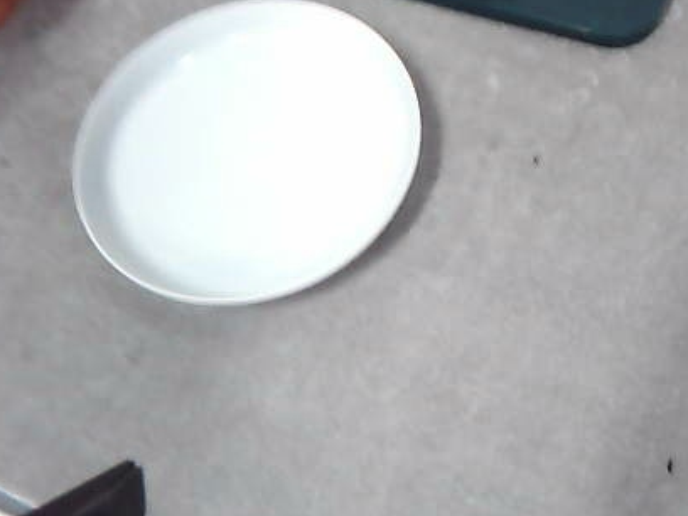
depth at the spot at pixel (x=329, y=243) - 39.2 cm
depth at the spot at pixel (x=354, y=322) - 37.4 cm
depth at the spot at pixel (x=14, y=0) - 51.1 cm
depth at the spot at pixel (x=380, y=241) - 39.0 cm
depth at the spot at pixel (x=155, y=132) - 44.5 cm
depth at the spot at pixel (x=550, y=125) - 39.8 cm
